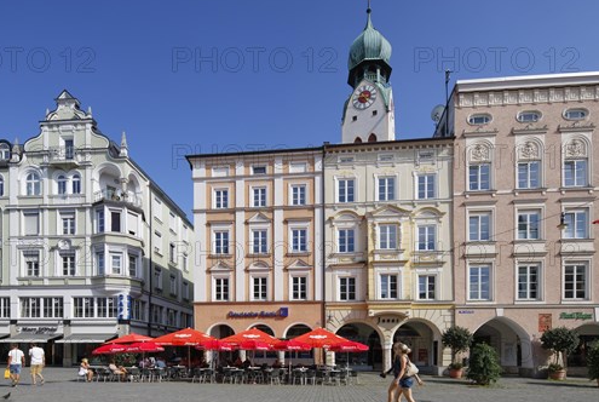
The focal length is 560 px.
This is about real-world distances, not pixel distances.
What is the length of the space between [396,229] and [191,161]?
14879 millimetres

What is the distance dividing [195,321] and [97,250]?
9671 mm

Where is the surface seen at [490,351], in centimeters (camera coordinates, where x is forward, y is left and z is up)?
(2591, -871, -686)

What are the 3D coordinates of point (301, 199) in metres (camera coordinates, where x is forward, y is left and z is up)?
(38.23, -0.16, 0.13)

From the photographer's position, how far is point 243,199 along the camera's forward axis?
3860 cm

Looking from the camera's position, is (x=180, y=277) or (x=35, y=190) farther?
(x=180, y=277)

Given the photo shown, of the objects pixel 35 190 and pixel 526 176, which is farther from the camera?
pixel 35 190

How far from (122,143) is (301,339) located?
23.7 metres

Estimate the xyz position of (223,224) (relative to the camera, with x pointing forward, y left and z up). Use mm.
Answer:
(38642, 5239, -1620)

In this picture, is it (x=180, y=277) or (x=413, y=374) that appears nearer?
(x=413, y=374)

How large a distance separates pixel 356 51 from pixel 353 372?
31.5 metres

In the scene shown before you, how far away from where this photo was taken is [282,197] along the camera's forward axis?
38.3 meters

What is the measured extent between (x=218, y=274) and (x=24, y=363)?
14616 millimetres

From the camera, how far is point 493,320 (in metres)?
36.2

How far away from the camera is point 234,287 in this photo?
38071mm

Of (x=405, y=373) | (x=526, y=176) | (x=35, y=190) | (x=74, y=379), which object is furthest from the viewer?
(x=35, y=190)

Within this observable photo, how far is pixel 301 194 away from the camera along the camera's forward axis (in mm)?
38255

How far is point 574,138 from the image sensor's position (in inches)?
1393

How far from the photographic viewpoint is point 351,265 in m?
36.9

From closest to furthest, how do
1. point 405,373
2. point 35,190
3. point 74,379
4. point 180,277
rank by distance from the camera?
point 405,373, point 74,379, point 35,190, point 180,277

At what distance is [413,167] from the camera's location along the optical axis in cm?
3703

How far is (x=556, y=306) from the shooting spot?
113 feet

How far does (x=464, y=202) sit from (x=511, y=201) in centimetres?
285
